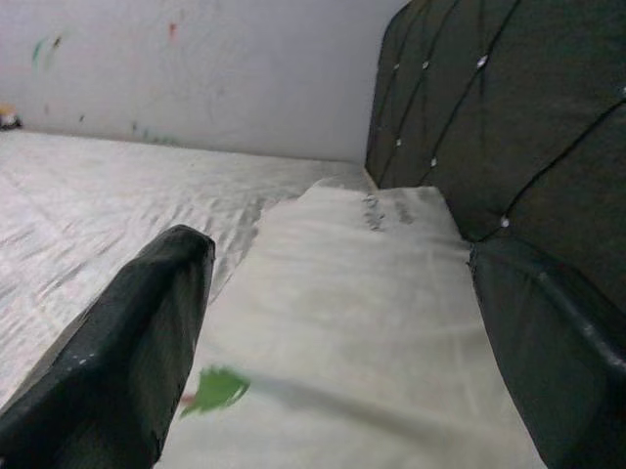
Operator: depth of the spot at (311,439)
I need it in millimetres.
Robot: roughly 222 mm
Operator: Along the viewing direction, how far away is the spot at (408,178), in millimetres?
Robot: roughly 889 mm
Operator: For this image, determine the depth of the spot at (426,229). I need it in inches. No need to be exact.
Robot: roughly 18 in
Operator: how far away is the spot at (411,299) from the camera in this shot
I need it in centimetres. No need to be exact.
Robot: roughly 32 cm
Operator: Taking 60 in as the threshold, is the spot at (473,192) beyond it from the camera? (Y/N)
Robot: N
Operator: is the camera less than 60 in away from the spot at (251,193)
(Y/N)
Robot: Y
